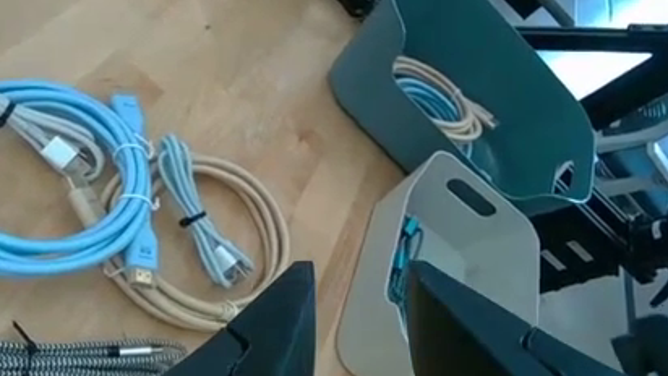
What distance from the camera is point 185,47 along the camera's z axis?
443mm

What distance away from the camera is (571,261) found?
770 millimetres

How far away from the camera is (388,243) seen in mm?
423

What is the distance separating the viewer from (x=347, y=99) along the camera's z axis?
20.50 inches

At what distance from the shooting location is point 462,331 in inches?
2.99

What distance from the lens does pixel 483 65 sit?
2.006 ft

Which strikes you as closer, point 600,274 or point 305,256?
point 305,256

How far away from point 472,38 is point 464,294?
55.7cm

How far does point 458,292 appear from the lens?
89mm

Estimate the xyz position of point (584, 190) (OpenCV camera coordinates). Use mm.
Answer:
(249, 2, 533)

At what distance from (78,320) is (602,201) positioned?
0.726m

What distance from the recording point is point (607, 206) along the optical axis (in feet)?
2.547

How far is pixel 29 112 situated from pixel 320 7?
0.368 m

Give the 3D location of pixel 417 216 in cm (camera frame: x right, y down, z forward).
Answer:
(8.1, 2.8, 51.8)

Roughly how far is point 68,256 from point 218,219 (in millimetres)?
124

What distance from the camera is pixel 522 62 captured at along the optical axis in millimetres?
595

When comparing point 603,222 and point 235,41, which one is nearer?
point 235,41

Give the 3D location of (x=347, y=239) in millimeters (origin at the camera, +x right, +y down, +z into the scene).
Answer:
(11, 45, 461)

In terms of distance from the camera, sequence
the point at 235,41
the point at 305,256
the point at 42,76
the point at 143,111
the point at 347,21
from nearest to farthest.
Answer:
the point at 42,76 → the point at 143,111 → the point at 305,256 → the point at 235,41 → the point at 347,21

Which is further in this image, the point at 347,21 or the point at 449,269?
the point at 347,21

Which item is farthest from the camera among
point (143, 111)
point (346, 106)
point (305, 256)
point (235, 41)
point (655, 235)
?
point (655, 235)

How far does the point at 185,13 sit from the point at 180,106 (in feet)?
0.341
